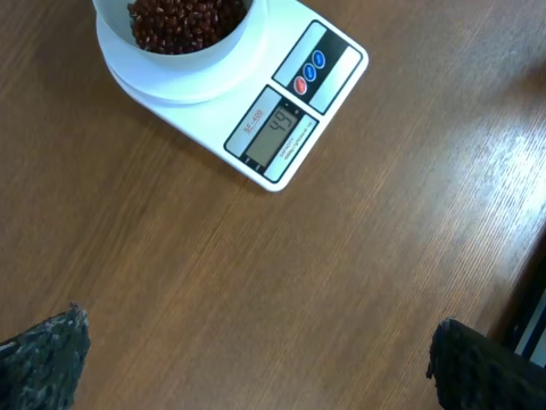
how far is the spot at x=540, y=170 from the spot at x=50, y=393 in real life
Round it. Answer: 39 centimetres
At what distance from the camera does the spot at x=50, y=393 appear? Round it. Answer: 8 centimetres
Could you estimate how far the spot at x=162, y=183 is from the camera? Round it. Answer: 33 centimetres
